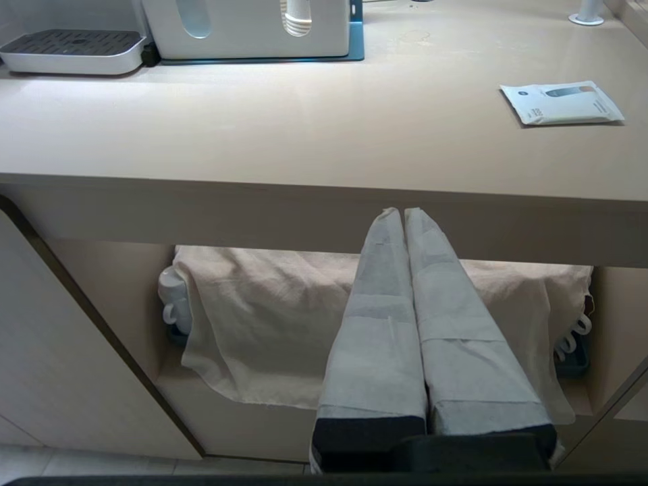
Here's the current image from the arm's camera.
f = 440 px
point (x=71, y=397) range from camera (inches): 36.0
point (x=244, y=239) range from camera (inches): 20.0
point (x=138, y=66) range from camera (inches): 25.8
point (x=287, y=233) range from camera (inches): 19.3
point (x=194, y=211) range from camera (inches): 19.2
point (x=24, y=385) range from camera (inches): 35.5
